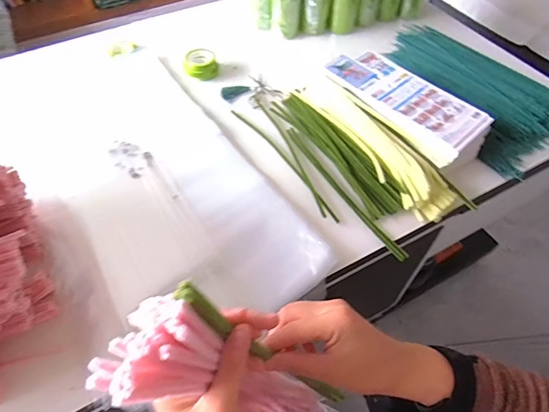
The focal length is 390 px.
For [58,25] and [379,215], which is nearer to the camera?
[379,215]

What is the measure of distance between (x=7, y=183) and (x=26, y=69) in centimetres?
38.3

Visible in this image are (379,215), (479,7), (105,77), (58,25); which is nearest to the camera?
(379,215)

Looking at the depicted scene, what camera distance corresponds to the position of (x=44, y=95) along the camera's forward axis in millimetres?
731

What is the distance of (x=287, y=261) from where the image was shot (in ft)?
1.728

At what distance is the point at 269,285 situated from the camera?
0.511 meters

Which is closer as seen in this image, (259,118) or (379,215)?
(379,215)

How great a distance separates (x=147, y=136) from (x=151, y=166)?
0.245ft

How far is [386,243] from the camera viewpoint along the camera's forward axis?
0.548 meters

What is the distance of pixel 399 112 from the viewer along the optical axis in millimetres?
644

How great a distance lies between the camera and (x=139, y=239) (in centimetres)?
55.0

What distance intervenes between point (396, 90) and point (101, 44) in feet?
2.048

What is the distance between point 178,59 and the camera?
2.688ft

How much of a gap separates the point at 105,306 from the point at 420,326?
850mm

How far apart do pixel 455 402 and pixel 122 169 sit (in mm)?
542

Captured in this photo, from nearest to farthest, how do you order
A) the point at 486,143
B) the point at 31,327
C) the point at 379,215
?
the point at 31,327 < the point at 379,215 < the point at 486,143

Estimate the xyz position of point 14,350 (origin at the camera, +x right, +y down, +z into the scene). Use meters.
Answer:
(-0.305, 0.170, 0.456)

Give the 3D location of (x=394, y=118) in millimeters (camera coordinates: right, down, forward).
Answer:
(198, -145, 644)

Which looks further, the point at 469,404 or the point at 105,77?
the point at 105,77

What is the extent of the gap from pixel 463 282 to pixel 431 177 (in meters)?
0.670

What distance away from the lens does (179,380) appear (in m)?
0.225

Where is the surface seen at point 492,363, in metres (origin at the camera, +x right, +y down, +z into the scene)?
(0.187, 0.136, 0.335)

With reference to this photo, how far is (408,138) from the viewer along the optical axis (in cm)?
62.9
